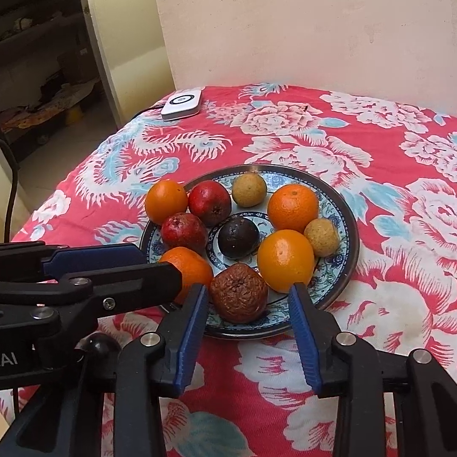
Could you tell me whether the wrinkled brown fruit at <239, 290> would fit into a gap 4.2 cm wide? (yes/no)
Yes

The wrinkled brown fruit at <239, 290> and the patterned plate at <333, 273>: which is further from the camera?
patterned plate

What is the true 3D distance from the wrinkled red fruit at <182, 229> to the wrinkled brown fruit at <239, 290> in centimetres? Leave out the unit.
5.5

